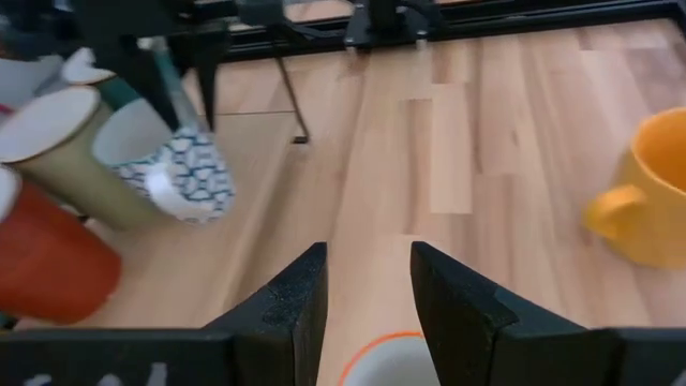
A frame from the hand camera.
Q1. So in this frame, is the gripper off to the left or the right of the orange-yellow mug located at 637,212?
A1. left

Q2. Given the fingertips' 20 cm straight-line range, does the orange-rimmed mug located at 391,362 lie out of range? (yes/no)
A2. no

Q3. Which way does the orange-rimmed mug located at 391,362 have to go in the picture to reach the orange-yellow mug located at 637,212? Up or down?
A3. up

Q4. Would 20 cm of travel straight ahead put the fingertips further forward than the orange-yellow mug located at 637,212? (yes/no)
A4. yes

